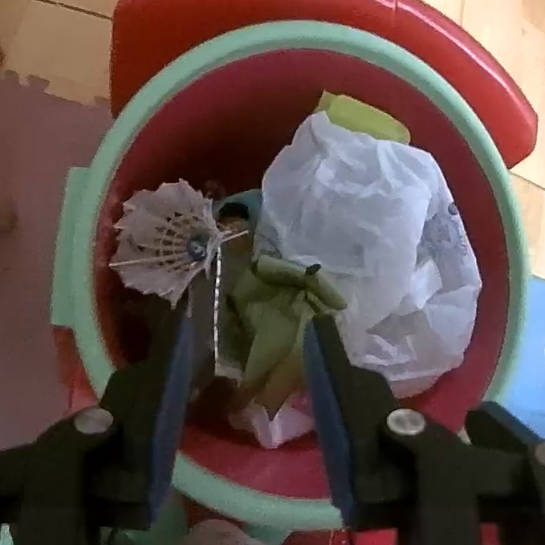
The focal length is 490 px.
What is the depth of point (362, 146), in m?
0.245
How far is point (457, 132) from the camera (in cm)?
26.2
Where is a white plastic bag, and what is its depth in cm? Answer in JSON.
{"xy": [359, 205], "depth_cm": 24.0}
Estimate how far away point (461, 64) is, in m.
0.263
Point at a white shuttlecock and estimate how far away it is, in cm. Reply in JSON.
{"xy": [167, 227], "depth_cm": 26.2}
